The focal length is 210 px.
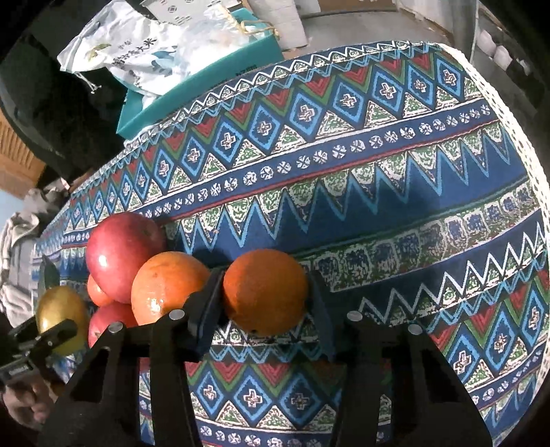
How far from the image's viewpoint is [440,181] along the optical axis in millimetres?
103

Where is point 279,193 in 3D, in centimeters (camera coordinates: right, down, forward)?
(0.9, -2.1, 15.0)

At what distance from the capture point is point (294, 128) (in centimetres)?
15.4

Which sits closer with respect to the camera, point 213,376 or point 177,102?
point 213,376

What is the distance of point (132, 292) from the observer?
105 mm

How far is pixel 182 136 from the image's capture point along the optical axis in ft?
0.606

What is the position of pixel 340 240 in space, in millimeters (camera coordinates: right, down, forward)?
(46, 11, 126)

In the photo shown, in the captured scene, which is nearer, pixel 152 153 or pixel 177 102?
pixel 152 153

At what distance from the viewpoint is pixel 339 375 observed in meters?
0.099

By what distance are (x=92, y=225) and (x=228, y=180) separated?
229mm

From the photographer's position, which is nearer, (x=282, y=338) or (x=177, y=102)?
(x=282, y=338)

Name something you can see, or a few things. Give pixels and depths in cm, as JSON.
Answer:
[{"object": "patterned bench", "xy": [395, 193], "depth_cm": 11.7}]

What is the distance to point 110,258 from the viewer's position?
110 millimetres

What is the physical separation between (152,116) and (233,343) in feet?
1.268

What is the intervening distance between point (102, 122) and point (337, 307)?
2.388ft

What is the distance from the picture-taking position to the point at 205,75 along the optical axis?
0.277m

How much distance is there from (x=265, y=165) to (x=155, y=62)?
14.72 inches

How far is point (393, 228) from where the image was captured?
11.3 centimetres
